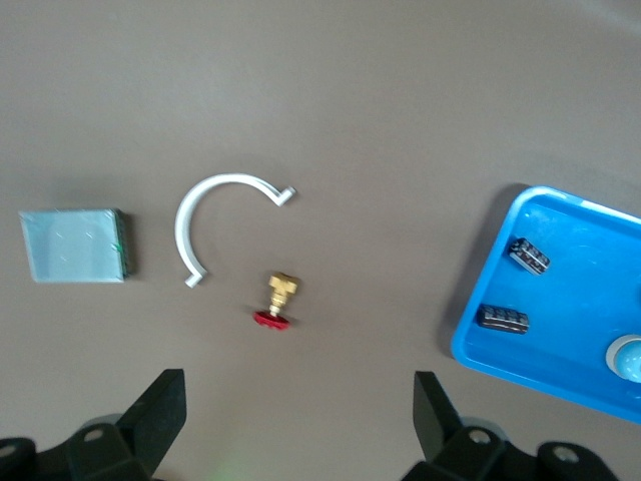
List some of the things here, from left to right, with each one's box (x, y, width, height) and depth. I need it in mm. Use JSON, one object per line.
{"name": "light blue box", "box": [20, 209, 109, 74], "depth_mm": 524}
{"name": "white curved plastic handle", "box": [174, 173, 121, 115], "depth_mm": 524}
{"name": "brass valve", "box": [269, 273, 30, 44], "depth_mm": 531}
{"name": "blue plastic tray", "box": [452, 186, 189, 237], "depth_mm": 537}
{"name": "black rectangular component", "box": [477, 305, 52, 29], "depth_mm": 516}
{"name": "black rectangular component", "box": [509, 237, 41, 38], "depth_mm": 502}

